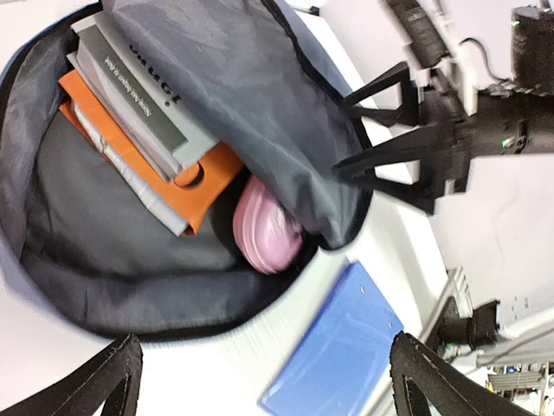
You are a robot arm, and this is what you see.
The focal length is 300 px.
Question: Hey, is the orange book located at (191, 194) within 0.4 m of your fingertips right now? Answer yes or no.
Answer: Yes

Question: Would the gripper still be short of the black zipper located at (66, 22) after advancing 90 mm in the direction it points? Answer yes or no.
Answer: Yes

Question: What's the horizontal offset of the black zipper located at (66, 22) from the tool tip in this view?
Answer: Left by 166 mm

